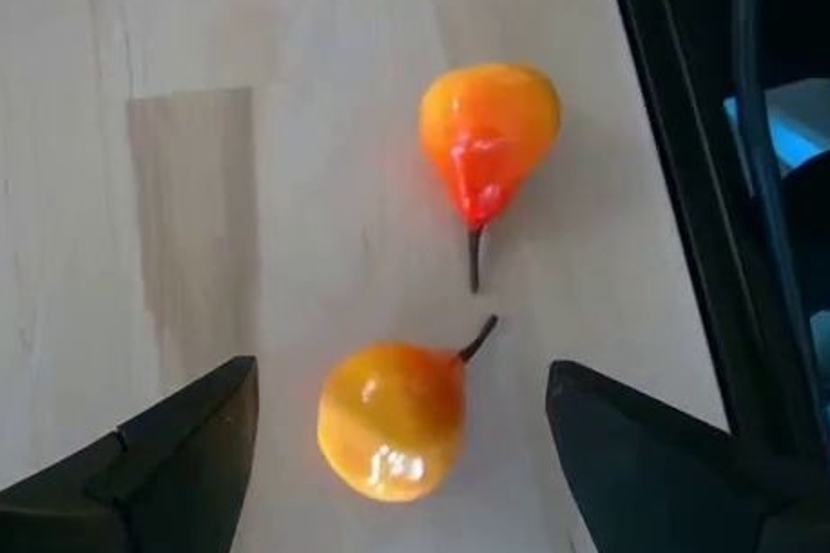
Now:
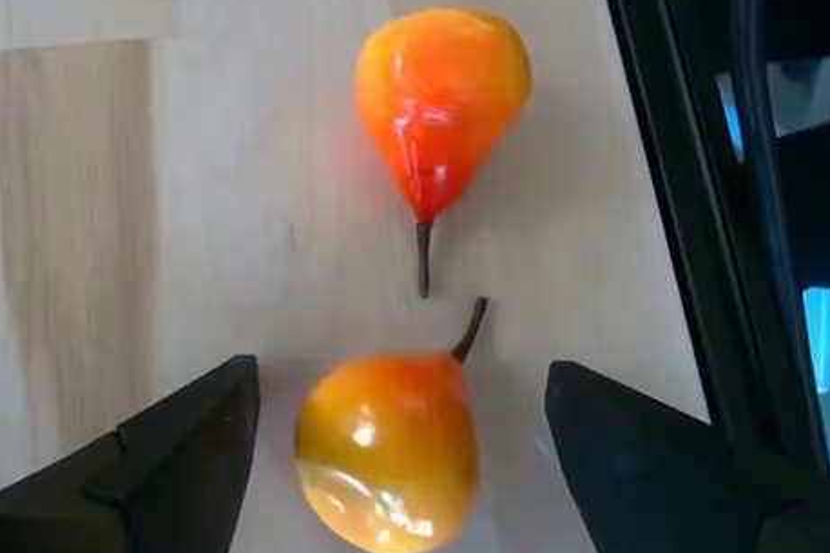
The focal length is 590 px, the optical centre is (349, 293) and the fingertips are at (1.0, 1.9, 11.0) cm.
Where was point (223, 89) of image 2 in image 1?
[312, 124]
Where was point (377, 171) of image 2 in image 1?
[437, 188]
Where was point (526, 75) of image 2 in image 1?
[557, 115]
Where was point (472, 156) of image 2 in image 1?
[514, 178]
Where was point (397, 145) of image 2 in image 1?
[453, 169]
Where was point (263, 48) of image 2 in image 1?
[344, 90]
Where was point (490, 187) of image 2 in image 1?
[529, 200]
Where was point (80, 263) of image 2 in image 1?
[199, 259]
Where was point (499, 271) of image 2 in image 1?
[539, 273]
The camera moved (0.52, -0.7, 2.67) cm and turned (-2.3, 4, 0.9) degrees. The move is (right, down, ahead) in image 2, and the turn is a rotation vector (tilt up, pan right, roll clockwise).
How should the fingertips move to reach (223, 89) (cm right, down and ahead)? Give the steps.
In image 1: (312, 124)
Lens distortion: small
Corrected for the turn = (312, 124) rotated by (2.3, -4, -0.9) degrees = (267, 98)
Shift in x = 267 - 223 = 44 px
Pixels from centre = 267 - 349 = -82 px
Depth = (focal length * move right - pixels from centre * move ahead) / shift = (590 * 0.52 - (-82) * 2.67) / 44 = (306.8 - (-218.94)) / 44 = 525.74 / 44 = 11.9 cm
Right of the camera = (x - centre x) * depth / focal length = (223 - 349) * 11.9 / 590 = -2.5 cm
Down from the camera = (y - centre y) * depth / focal length = (89 - 293) * 11.9 / 590 = -4.1 cm
From the fingertips = (right, down, depth) - fingertips = (-2.5, -4.1, 11.9) - (1.0, 1.9, 11.0) = (-3.5, -6.0, 0.9) cm
Between the fingers? no
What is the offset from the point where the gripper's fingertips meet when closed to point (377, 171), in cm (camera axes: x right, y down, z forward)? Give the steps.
In image 1: (437, 188)
Lens distortion: small
Corrected for the turn = (437, 188) rotated by (2.3, -4, -0.9) degrees = (394, 163)
Shift in x = 394 - 377 = 17 px
Pixels from centre = 394 - 349 = 45 px
Depth = (focal length * move right - pixels from centre * move ahead) / shift = (590 * 0.52 - 45 * 2.67) / 17 = (306.8 - 120.15) / 17 = 186.65 / 17 = 11.0 cm
Right of the camera = (x - centre x) * depth / focal length = (377 - 349) * 11.0 / 590 = 0.5 cm
Down from the camera = (y - centre y) * depth / focal length = (171 - 293) * 11.0 / 590 = -2.3 cm
From the fingertips = (right, down, depth) - fingertips = (0.5, -2.3, 11.0) - (1.0, 1.9, 11.0) = (-0.5, -4.2, 0.0) cm
Between the fingers? no
